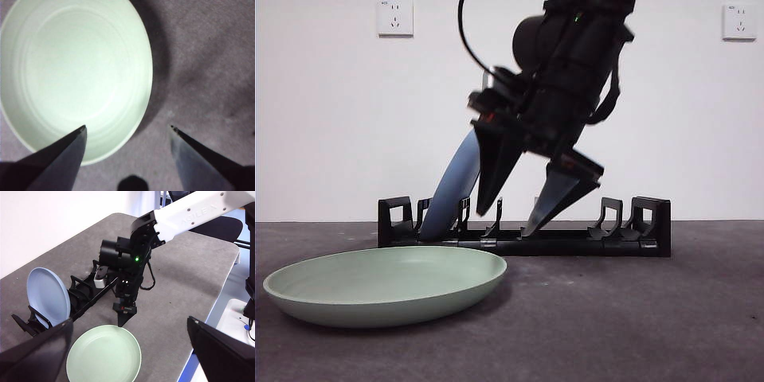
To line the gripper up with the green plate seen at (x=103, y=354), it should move 7.6 centimeters to the left and 29.0 centimeters down.
